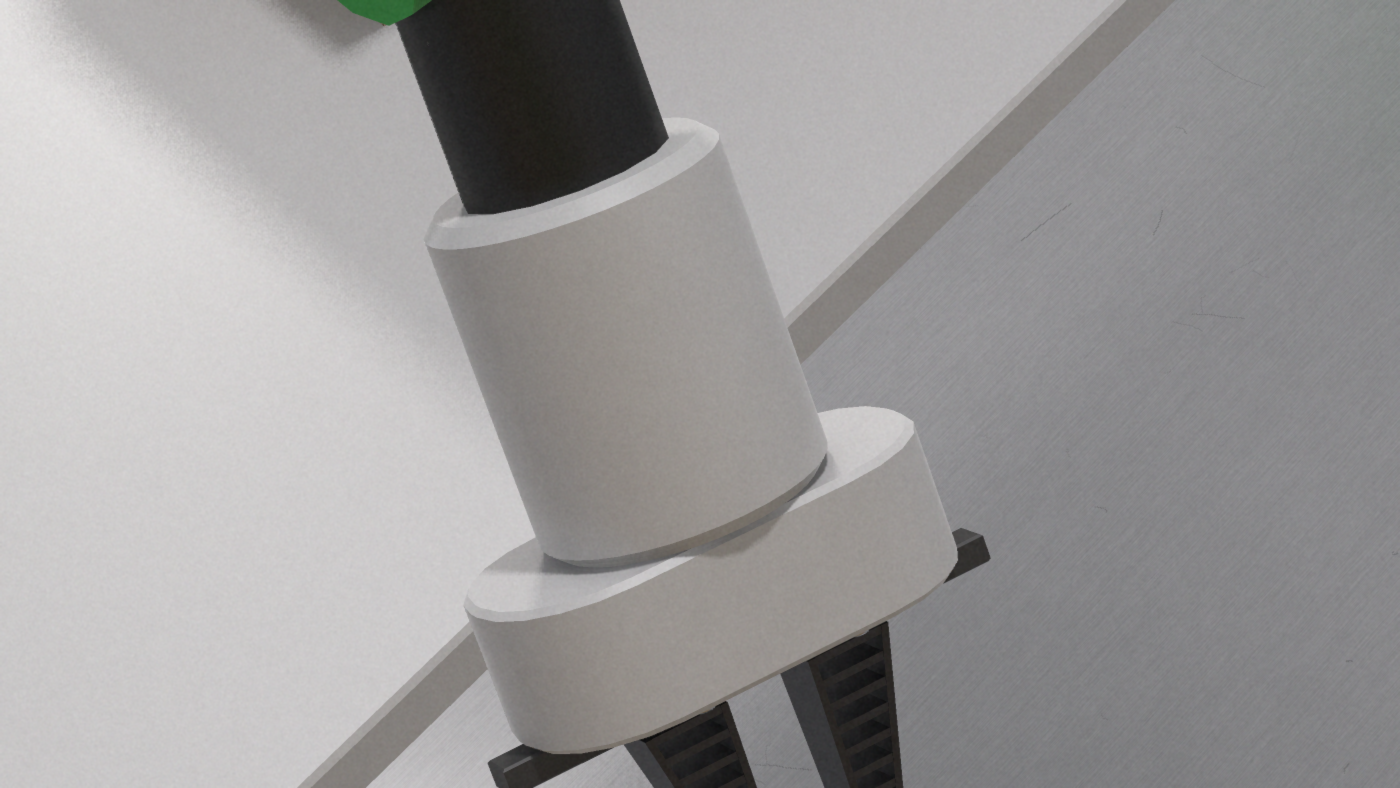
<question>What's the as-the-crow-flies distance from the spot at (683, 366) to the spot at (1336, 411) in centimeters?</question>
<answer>Approximately 150.7 centimetres.</answer>
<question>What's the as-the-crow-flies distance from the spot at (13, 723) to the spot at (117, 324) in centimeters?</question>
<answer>Approximately 13.7 centimetres.</answer>
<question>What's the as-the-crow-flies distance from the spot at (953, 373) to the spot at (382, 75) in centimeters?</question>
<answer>Approximately 100.8 centimetres.</answer>
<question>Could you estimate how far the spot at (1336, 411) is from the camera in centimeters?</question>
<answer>Close to 219.1 centimetres.</answer>
